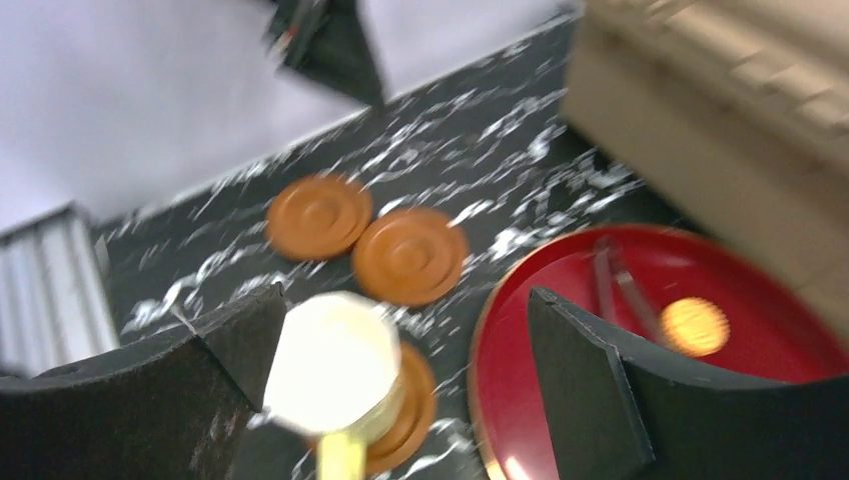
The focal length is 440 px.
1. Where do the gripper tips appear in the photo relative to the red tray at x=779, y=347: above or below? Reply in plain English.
In the photo, the gripper tips are above the red tray at x=779, y=347.
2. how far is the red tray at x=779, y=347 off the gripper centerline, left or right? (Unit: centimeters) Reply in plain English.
Laterally, the red tray at x=779, y=347 lies away from the gripper tips by 31.3 cm to the right.
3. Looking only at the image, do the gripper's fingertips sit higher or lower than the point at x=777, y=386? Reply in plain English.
The gripper's fingertips are higher in the image.
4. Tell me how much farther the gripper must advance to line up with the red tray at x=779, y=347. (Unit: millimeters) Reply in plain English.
Along where the gripper points, the separation between its tips and the red tray at x=779, y=347 is 82 mm.
